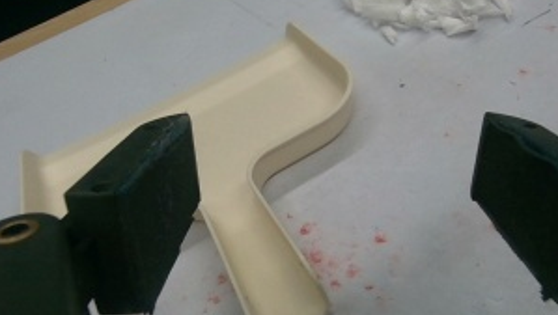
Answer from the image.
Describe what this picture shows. A cream dustpan lies on a pale, red-spotted surface between two dark gripper fingers, with a crumpled white pile near the top right.
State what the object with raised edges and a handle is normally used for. collecting swept-up dirt
Tell me how far into the scene pixel x=282, y=34 sits, measured from the camera. Round it. Tell me briefly. 29 cm.
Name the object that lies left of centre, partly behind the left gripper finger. a dustpan
